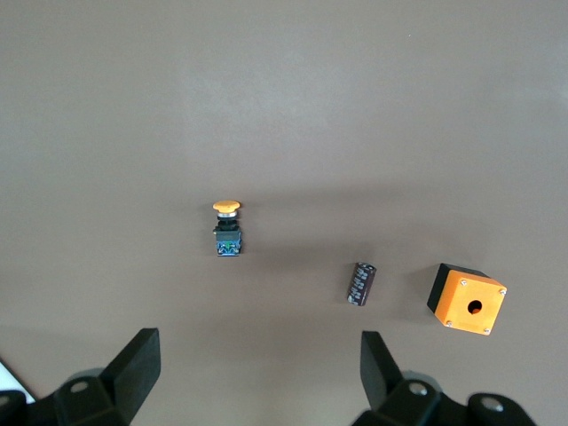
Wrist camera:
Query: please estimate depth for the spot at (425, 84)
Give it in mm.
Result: 485 millimetres
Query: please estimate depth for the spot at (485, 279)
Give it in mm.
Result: 504 millimetres
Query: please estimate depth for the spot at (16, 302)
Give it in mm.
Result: 555 millimetres
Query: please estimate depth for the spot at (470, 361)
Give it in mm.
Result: 579 millimetres
